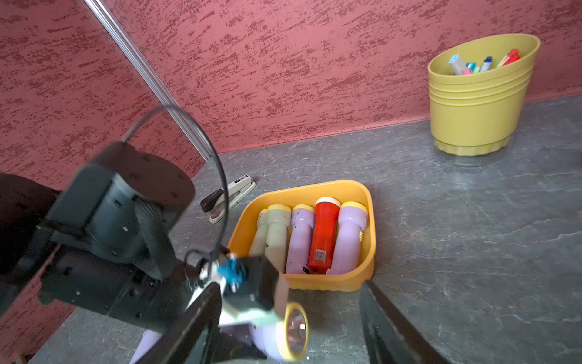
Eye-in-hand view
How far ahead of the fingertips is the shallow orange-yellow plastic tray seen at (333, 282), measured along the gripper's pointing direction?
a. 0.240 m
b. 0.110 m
b.
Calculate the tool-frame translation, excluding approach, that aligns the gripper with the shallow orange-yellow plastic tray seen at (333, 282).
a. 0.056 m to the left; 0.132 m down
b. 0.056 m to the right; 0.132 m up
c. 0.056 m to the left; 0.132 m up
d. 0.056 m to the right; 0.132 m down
d.
